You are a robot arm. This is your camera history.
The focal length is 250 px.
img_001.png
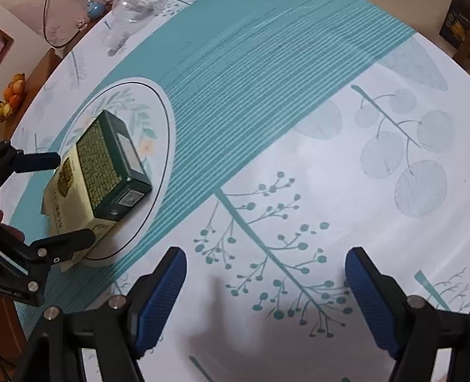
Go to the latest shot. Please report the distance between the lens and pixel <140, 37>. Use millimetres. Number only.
270

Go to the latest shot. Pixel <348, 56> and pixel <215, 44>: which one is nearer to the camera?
pixel <348, 56>

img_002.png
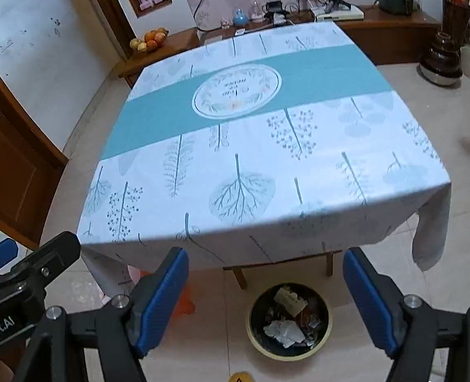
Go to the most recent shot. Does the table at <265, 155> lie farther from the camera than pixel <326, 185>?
Yes

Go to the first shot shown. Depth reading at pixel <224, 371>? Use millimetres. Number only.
150

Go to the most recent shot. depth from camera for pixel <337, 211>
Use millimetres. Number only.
312

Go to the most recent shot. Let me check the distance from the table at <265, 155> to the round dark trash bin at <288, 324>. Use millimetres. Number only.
580

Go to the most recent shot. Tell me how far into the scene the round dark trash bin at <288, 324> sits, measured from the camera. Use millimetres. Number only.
700

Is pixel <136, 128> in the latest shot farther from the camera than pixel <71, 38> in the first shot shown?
No

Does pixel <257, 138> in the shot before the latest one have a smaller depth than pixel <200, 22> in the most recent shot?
Yes

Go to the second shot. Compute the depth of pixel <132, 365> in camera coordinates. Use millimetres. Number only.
52

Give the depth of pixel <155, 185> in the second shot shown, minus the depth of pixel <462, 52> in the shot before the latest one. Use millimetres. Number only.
-138

